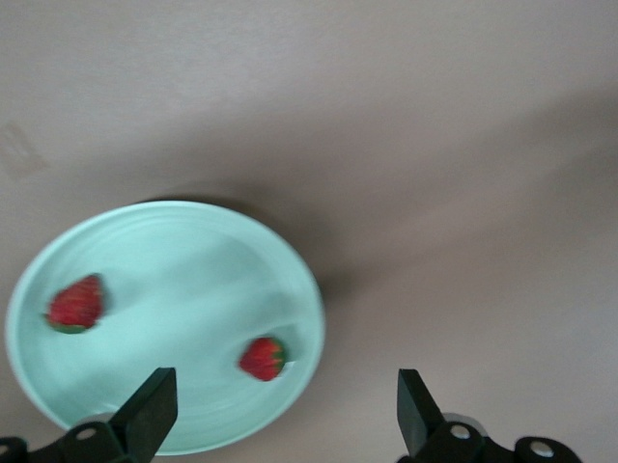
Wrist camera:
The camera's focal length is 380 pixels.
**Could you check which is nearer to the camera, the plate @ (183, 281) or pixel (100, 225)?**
Pixel (100, 225)

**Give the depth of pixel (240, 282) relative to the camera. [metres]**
Approximately 0.269m

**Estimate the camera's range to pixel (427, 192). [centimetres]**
Approximately 28.5cm

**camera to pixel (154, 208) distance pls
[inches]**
Approximately 8.9in

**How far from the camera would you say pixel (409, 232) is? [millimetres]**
Approximately 293mm

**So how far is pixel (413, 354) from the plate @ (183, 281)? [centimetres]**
Approximately 20.7cm

